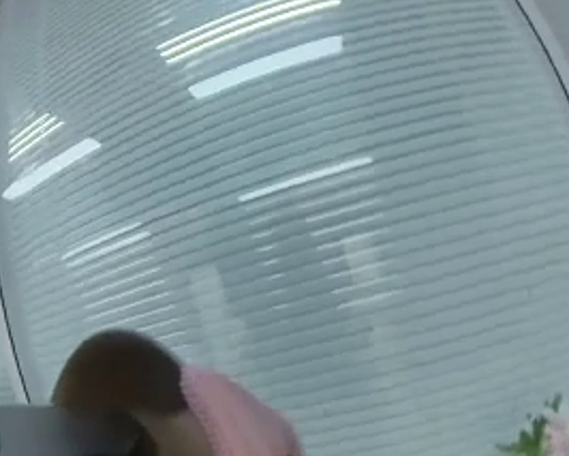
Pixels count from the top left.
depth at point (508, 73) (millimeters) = 422
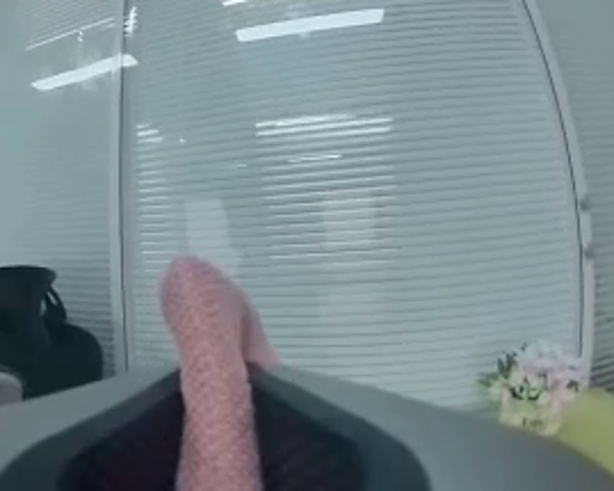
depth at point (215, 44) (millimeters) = 720
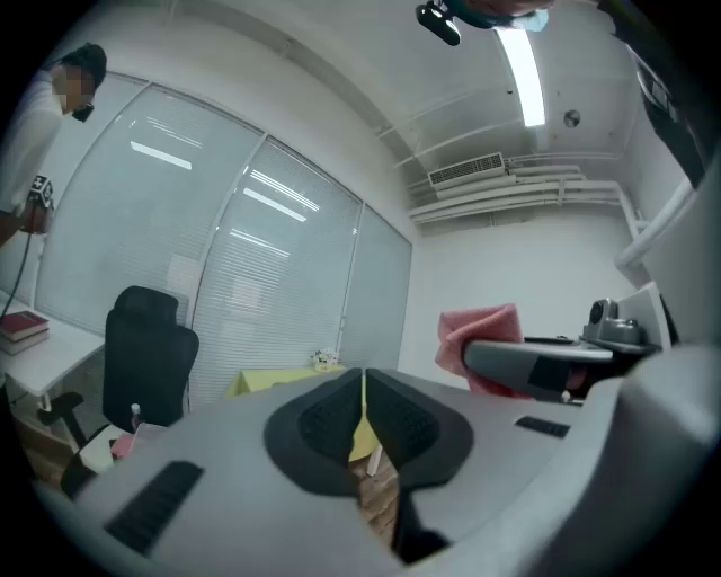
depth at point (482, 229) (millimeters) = 1809
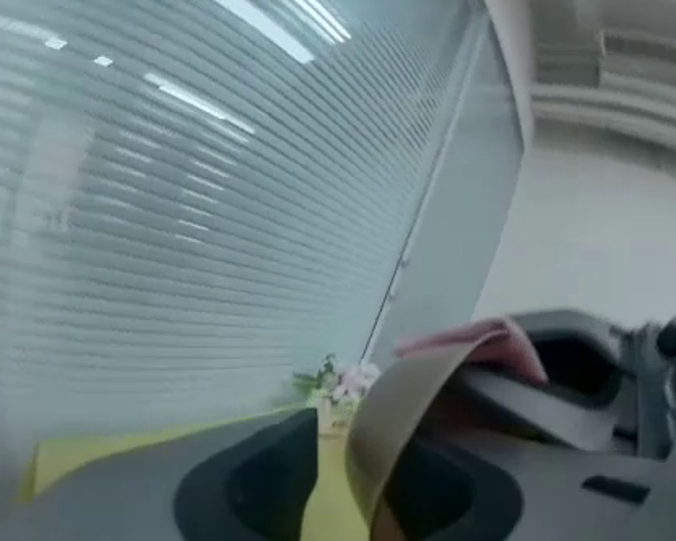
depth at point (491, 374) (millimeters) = 99
